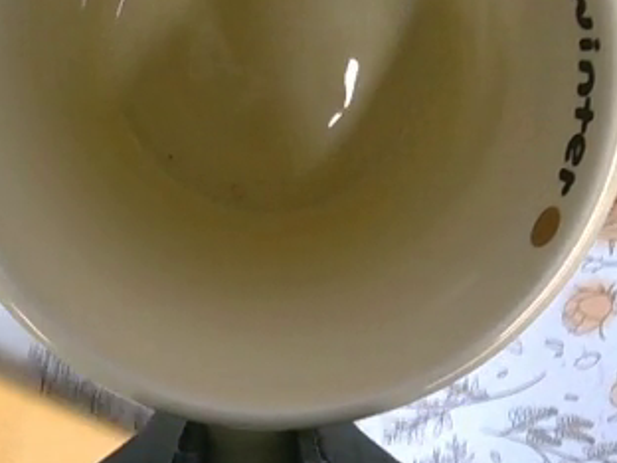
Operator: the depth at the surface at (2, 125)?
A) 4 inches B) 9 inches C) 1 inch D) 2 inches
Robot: A
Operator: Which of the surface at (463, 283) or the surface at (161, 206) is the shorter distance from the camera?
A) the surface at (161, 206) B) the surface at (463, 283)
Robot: B
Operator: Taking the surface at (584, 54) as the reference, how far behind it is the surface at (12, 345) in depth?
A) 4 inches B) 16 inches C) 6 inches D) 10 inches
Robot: C
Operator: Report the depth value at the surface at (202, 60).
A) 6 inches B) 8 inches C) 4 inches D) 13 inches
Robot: A
